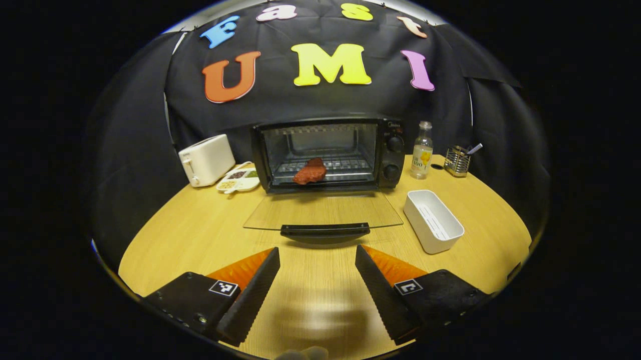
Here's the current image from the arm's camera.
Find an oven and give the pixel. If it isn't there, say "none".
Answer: (328, 154)
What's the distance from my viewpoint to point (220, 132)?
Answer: That's 60.2 cm.
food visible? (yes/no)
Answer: yes
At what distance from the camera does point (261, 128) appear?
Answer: About 30.9 cm.
